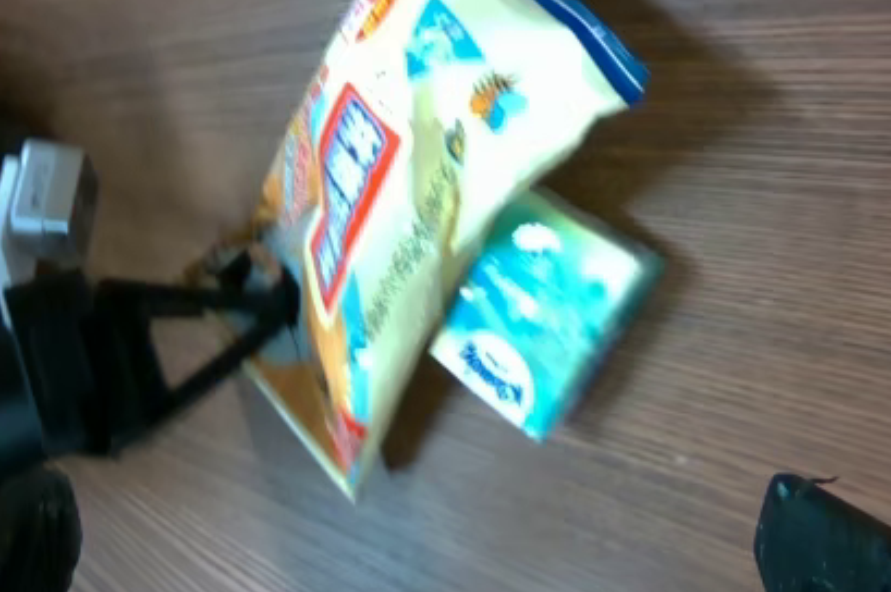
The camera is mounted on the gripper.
- If this image loads line by line from the bottom up, which of the teal tissue pack or the packet at (475,70) appears on screen first?
- The teal tissue pack
- Relative to the teal tissue pack, is a leftward gripper move in the camera view a move toward or away from it?
- Away from
- If the image is read out row by row starting from the top, is the packet at (475,70) reached after the teal tissue pack?
- No
